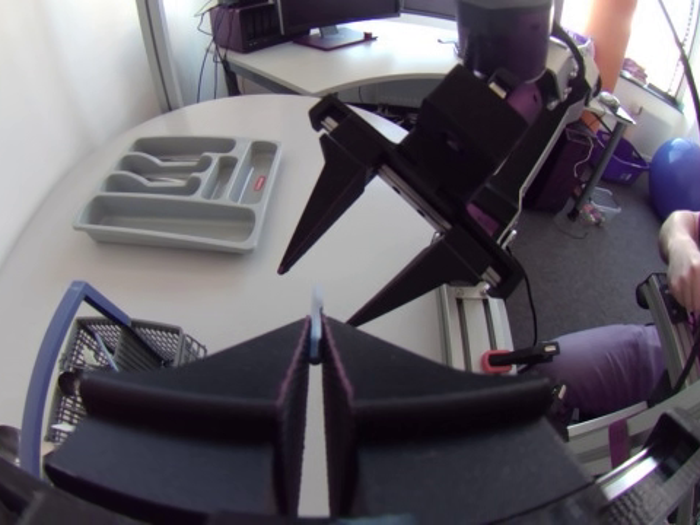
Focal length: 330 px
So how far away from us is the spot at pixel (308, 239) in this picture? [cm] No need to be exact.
Roughly 18 cm.
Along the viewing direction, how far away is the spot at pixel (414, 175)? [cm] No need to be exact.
I'd estimate 17 cm.
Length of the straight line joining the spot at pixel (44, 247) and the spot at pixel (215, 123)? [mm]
516 mm
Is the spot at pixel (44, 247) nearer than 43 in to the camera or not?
Yes
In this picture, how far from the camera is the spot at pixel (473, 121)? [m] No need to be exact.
Maybe 0.12 m.
